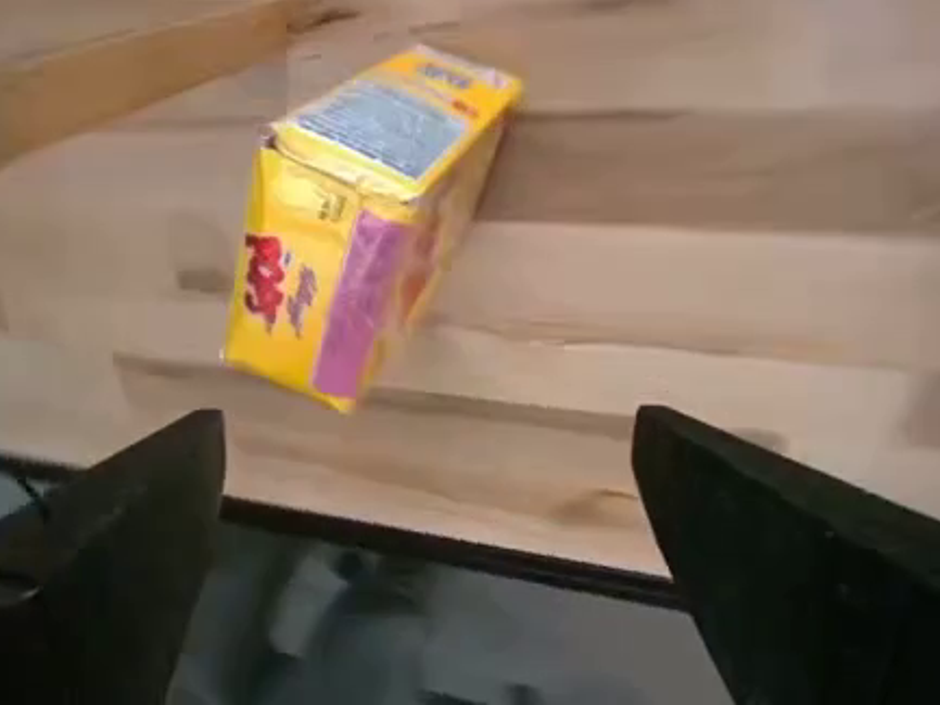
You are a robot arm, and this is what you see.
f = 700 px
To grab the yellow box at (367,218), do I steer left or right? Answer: left
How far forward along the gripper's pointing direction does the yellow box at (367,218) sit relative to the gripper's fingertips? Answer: 2.5 in
